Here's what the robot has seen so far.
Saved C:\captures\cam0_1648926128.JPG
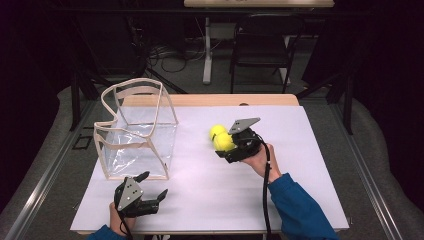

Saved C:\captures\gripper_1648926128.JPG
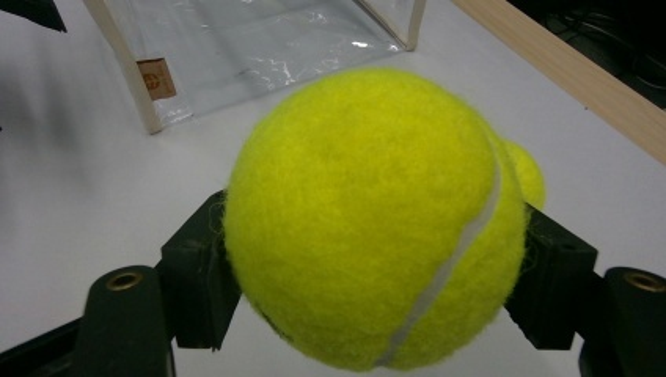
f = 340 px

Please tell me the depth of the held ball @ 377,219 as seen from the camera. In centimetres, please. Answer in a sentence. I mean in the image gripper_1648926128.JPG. That's 5.3 centimetres.
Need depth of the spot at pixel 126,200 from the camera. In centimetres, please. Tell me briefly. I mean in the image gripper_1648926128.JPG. 22.9 centimetres from the camera.
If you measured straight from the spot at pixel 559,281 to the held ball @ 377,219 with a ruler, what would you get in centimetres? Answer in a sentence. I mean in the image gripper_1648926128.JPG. They're about 4.5 centimetres apart.
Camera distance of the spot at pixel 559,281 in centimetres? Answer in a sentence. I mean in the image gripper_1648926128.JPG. I'd estimate 6.9 centimetres.
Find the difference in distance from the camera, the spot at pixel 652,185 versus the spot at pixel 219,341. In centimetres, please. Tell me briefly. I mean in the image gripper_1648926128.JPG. Roughly 18.2 centimetres farther from the camera.
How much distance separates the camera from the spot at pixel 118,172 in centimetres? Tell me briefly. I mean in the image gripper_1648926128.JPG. 24.0 centimetres from the camera.
